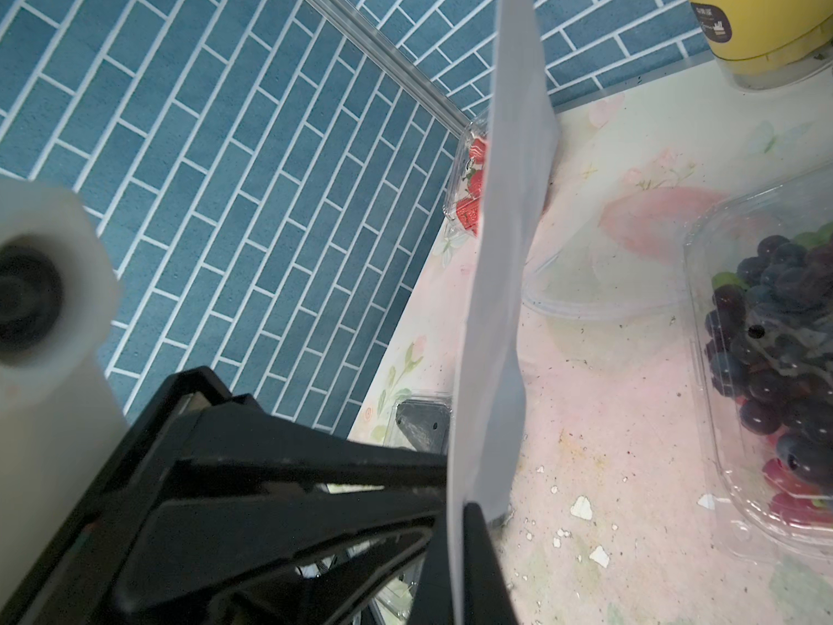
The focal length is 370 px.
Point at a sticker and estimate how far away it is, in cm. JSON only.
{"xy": [714, 21], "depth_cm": 31.5}
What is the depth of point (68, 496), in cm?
8.5
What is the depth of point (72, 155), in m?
0.498
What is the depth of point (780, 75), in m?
0.332
